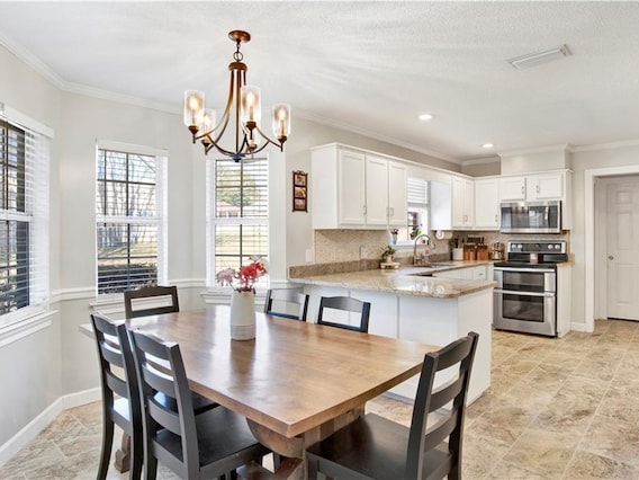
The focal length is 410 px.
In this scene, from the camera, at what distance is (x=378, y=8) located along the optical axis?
211cm

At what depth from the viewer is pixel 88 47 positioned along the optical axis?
8.52ft

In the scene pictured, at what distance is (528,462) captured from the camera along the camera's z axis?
2394 mm

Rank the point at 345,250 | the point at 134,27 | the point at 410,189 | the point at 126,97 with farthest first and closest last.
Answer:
1. the point at 410,189
2. the point at 345,250
3. the point at 126,97
4. the point at 134,27

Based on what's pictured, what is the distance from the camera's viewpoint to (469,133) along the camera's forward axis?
4.83m

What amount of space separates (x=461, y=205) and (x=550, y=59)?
3.36 metres

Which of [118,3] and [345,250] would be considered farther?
[345,250]

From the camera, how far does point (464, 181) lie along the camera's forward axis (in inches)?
235

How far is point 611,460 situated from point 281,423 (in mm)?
2323

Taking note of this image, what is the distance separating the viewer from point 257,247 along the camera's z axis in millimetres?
3917

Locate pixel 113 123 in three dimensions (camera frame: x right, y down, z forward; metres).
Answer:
(-1.71, -0.96, 3.42)

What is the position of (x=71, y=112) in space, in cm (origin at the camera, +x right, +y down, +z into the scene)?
(-194, -100, 323)

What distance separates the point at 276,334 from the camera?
2244mm

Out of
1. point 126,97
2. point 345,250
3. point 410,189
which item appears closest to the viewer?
point 126,97

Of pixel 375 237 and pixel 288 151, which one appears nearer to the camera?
pixel 288 151

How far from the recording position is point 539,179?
5.56 meters

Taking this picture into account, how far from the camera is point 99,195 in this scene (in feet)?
11.2

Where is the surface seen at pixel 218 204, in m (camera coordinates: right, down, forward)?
(-0.97, -0.34, 3.96)

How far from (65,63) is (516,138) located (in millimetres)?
4703

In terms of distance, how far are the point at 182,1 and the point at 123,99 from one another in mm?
1679

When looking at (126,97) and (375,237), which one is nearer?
(126,97)

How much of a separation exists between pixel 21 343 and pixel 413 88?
11.1 feet

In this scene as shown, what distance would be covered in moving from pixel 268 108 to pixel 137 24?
1601 millimetres
